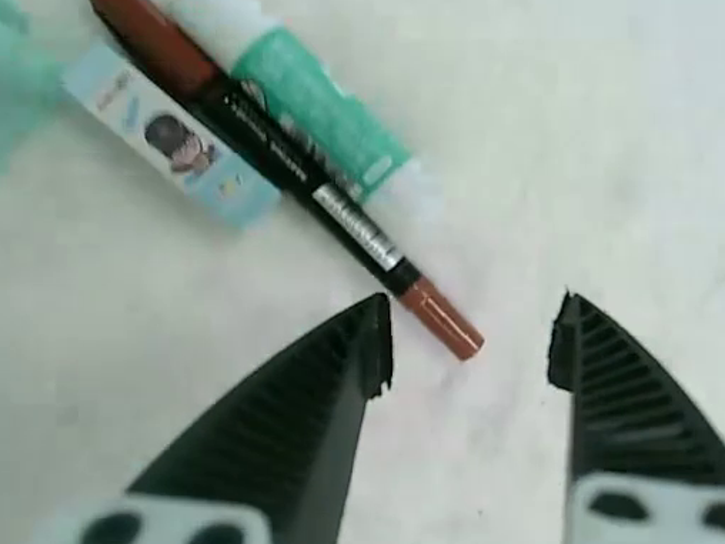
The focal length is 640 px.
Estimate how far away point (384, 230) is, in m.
0.175
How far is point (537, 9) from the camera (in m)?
0.181
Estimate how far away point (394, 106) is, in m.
0.177
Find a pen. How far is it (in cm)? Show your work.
Pixel: (171, 60)
Edge pixels: (268, 179), (300, 146)
Size in pixels = sqrt((300 - 268)**2 + (179 - 146)**2) = 46 px
Actual size ~ 1.2 cm
Distance from the camera = focal length * actual size / size in pixels = 640 * 1.2 / 46 = 16.7 cm
